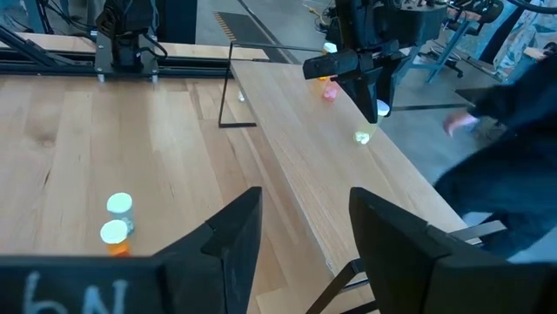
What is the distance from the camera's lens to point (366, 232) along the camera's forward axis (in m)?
0.088

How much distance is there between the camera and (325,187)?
0.319m

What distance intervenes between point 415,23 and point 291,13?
4203mm

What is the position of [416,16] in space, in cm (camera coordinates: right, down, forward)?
(13.9, -13.9, 27.6)

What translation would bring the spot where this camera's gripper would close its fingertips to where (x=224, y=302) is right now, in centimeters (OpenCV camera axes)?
(-2.4, 1.7, -4.2)

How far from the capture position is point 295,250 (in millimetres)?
416

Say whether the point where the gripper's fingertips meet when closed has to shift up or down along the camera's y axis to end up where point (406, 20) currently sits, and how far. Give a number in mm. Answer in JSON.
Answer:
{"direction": "up", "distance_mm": 157}

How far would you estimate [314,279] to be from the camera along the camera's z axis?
0.391 meters

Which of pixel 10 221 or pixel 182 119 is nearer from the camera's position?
pixel 10 221

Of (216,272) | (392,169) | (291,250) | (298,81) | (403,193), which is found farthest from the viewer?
(298,81)

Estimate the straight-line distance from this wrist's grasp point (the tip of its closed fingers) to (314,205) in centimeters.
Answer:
19.0

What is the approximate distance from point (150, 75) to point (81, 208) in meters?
0.358

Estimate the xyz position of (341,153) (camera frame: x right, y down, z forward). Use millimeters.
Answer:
(85, -2, 372)

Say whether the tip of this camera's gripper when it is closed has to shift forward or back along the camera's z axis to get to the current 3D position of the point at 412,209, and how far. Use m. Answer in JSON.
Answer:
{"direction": "forward", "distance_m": 0.215}

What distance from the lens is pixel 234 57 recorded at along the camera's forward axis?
831mm

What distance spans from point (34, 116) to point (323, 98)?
0.506 metres

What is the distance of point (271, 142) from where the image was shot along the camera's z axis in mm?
355

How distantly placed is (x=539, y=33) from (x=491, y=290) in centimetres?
470.6

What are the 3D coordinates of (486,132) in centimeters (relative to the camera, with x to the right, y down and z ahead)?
(222.8, -24.5, 293.8)

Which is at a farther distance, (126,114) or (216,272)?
(126,114)

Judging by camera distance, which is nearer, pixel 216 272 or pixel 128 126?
pixel 216 272

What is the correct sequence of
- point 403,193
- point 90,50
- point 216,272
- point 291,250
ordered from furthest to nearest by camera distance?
point 90,50 → point 291,250 → point 403,193 → point 216,272

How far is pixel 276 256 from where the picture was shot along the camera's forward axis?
40.2cm

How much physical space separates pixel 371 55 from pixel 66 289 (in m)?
0.334

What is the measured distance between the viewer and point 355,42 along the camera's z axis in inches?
12.16

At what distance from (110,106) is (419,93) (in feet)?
11.225

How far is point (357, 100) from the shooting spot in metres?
0.352
